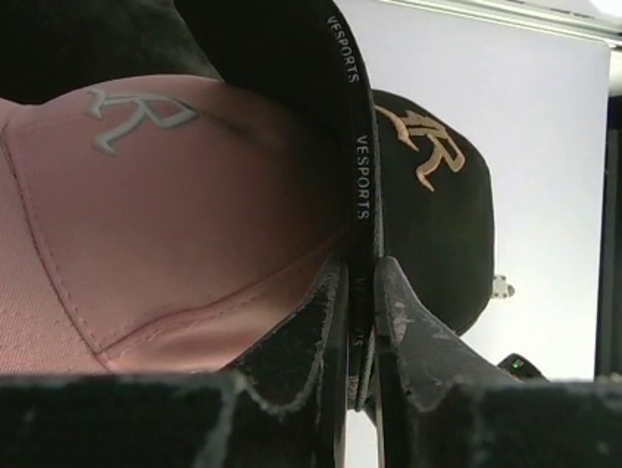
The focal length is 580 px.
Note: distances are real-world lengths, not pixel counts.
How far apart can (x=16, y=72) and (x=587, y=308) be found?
0.894 metres

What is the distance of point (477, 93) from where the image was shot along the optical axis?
83.2 cm

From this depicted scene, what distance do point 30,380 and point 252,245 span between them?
0.526 feet

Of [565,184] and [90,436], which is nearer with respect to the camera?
[90,436]

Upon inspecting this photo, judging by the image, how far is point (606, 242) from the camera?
6.806ft

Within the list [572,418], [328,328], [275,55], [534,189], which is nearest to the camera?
[572,418]

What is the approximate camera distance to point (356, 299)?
0.134 m

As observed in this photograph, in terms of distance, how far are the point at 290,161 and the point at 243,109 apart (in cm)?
2.5

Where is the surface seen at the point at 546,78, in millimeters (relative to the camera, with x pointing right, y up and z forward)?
(376, 248, 872)

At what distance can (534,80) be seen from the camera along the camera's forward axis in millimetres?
864

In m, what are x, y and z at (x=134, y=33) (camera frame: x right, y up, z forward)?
(-0.127, 0.146, 0.420)

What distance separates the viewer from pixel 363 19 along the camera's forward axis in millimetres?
761

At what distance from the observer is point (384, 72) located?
779mm

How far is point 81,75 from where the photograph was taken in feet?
1.290

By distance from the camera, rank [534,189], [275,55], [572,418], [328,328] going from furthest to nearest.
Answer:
[534,189] → [275,55] → [328,328] → [572,418]

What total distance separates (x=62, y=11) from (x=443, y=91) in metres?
0.550

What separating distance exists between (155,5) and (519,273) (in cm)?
67.5

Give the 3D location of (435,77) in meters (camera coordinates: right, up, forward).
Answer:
(0.181, 0.227, 0.806)

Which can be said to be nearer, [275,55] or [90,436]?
[90,436]

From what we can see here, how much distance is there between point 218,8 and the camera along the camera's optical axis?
0.529 ft

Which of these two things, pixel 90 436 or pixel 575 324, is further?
pixel 575 324

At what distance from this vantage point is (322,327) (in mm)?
97

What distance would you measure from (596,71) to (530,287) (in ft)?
1.250
